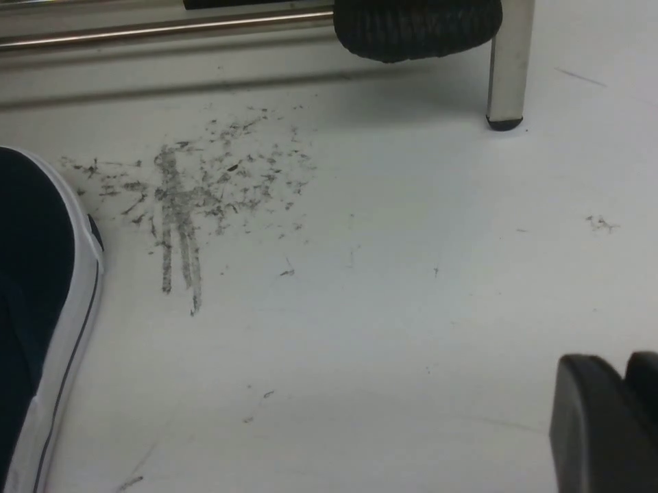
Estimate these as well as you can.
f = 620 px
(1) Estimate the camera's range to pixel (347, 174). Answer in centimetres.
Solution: Looks like 37.0 centimetres.
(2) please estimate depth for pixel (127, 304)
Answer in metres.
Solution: It's 0.313 metres away.
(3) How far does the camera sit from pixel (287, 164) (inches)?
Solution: Estimated at 15.2 inches.
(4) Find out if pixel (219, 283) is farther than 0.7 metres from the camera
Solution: No.
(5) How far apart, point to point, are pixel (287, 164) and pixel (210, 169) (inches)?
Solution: approx 1.9 inches
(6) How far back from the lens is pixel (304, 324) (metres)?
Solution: 0.291 metres or so.
